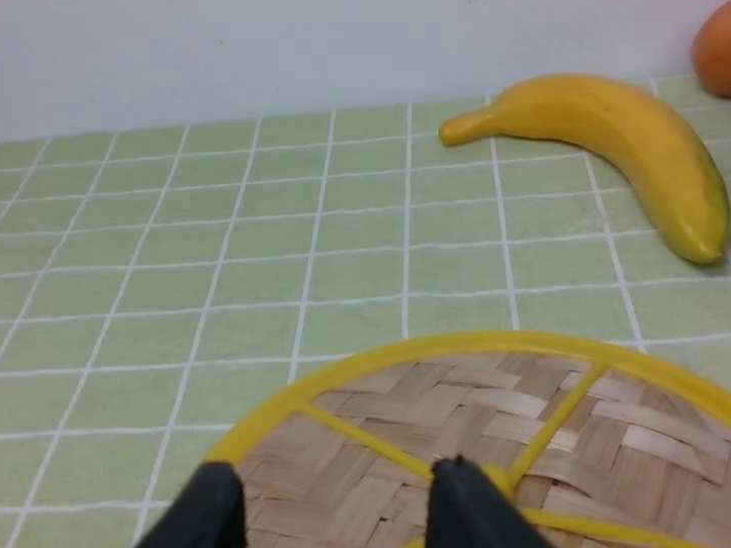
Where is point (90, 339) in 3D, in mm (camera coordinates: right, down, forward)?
(-127, 30, 416)

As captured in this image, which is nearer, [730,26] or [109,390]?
[109,390]

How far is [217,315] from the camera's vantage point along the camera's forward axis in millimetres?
418

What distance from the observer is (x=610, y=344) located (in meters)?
0.367

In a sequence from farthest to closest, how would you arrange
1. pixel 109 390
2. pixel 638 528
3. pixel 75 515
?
1. pixel 109 390
2. pixel 75 515
3. pixel 638 528

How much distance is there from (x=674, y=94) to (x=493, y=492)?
47.4cm

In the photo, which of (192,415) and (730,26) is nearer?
(192,415)

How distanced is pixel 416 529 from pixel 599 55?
0.359 metres

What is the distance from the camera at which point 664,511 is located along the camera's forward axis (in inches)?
11.44

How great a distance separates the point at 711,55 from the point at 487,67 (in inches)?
4.90

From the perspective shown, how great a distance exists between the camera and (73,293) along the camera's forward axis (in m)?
0.448

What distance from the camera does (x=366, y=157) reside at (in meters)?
0.526

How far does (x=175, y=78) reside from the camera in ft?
1.877

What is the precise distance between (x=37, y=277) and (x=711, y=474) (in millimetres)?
330

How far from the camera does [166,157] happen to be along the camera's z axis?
55.6 centimetres

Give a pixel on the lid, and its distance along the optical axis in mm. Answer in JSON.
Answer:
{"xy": [625, 452], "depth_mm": 311}

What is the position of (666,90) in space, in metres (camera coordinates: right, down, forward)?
(0.172, -0.105, 0.539)

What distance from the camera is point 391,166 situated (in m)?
0.513
